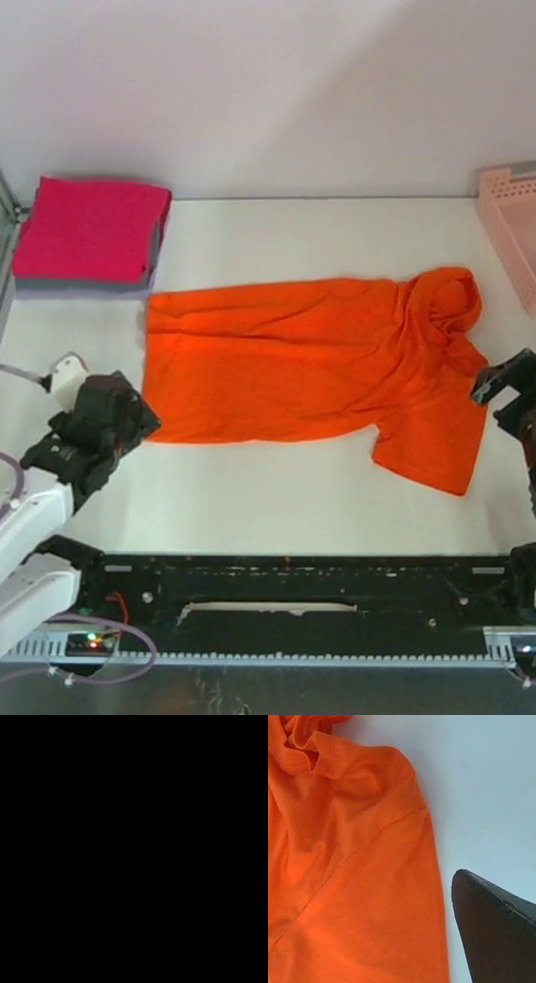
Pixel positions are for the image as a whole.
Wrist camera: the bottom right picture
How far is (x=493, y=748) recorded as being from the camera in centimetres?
27.2

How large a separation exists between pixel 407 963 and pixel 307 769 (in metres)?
0.18

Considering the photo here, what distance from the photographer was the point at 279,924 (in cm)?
31.2

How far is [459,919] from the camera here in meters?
0.15

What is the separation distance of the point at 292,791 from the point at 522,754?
0.602 ft

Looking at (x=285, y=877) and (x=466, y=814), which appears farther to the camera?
(x=285, y=877)

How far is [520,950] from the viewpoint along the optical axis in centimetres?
9.7

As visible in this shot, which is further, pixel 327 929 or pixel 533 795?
pixel 327 929

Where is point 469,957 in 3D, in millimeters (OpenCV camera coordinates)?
(23, 39, 137)

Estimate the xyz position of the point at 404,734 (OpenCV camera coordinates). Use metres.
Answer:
(0.001, -0.095, 0.301)

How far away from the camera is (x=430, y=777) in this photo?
28.6 centimetres

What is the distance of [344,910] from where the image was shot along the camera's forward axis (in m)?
0.29

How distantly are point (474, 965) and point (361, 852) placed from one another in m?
0.17

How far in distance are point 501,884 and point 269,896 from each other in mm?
197

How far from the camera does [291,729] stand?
32.9 cm

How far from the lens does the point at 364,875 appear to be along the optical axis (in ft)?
0.95

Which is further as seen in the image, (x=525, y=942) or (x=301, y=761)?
(x=301, y=761)
